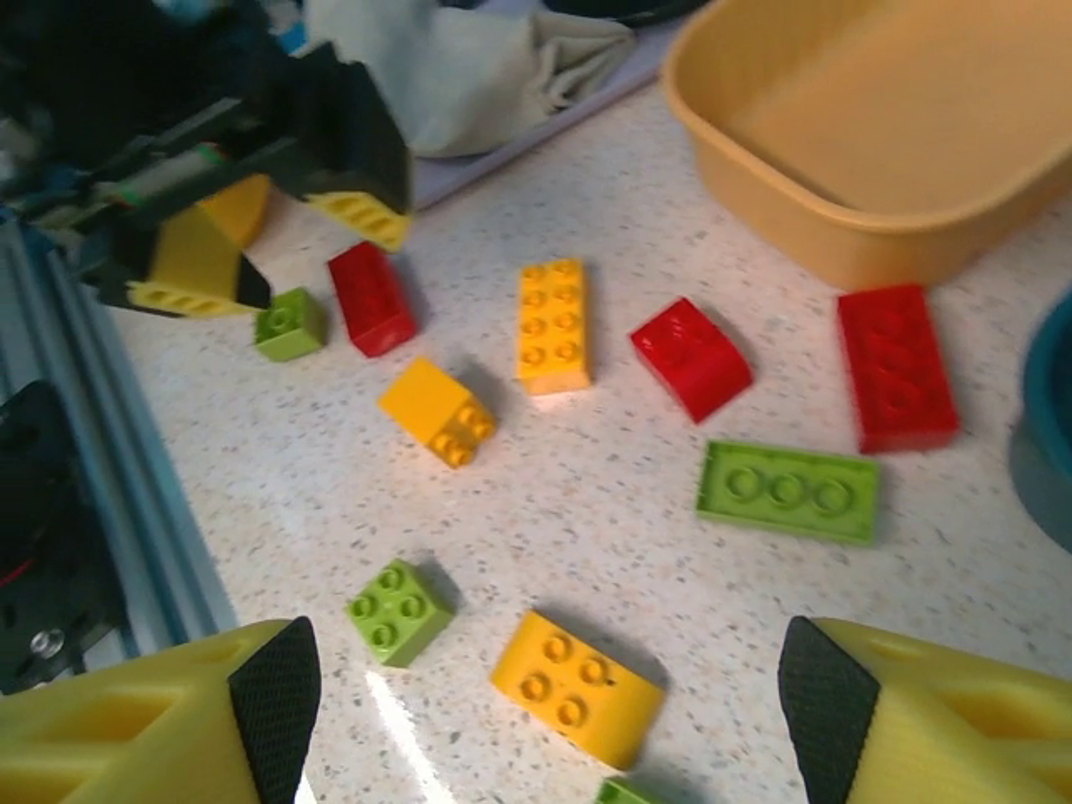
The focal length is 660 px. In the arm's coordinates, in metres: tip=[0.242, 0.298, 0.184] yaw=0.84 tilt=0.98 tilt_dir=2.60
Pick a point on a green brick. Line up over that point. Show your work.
Green brick: at (798, 493)
Going straight down, the gripper lands at: (682, 717)
Offset right in the picture ≈ 0.054 m
Offset up in the picture ≈ 0.075 m
Picture right, in the arm's axes = (cos(yaw), sin(yaw)) = (cos(0.84), sin(0.84)) = (0.667, 0.745)
Picture up, in the arm's axes = (-sin(yaw), cos(yaw)) = (-0.745, 0.667)
Move = offset right × picture right + offset up × picture up = 0.054 × (0.667, 0.745) + 0.075 × (-0.745, 0.667) = (-0.020, 0.090) m
Target = tip + move = (0.242, 0.298) + (-0.020, 0.090) = (0.222, 0.388) m
Length of the move = √((-0.020)² + 0.090²) = 0.092 m
Already lined up (within 0.02 m)? 0.092 ≥ 0.02, so no
